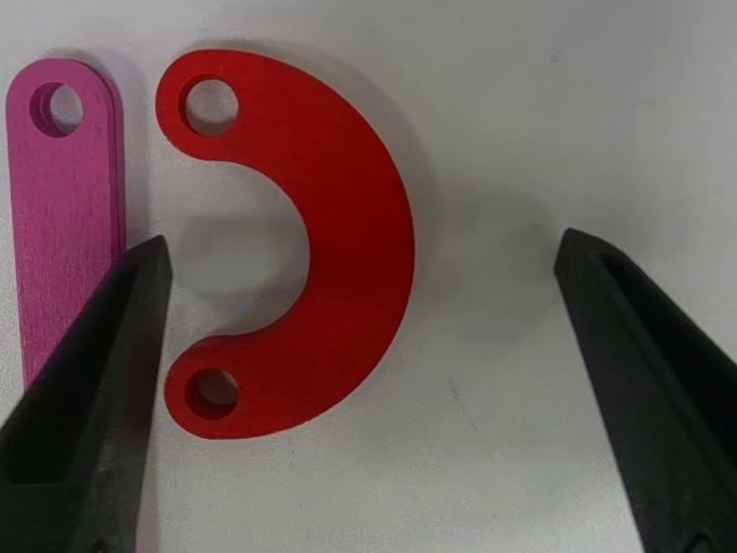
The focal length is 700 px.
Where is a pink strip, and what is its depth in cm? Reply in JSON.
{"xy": [66, 220], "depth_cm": 11.8}
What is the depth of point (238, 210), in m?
0.121
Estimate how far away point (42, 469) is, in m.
0.079
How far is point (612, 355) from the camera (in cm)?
9.5
